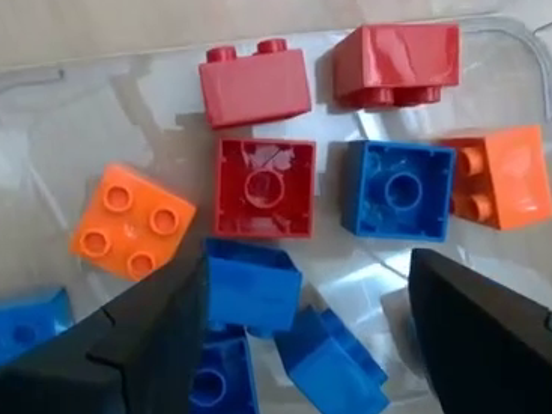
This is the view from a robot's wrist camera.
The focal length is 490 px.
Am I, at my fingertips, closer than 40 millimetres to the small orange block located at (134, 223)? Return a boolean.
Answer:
false
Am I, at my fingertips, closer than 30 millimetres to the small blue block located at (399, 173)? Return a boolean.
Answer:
false
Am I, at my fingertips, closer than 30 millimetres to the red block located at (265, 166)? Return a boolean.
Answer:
false
